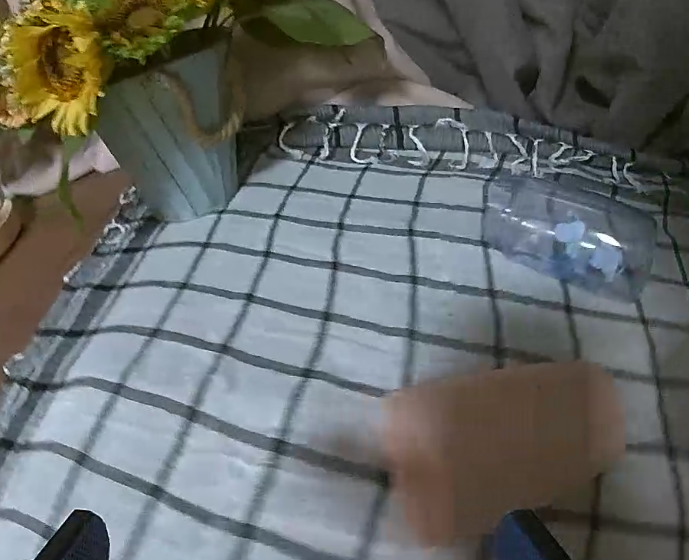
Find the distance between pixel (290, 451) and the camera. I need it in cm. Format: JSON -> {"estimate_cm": 24}
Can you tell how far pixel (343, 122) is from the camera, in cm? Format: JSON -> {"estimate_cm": 47}
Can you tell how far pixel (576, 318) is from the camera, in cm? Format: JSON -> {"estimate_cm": 30}
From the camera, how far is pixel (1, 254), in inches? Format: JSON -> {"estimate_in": 18}
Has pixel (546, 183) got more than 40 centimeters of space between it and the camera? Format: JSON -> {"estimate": false}
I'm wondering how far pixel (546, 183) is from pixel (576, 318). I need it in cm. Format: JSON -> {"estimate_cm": 10}
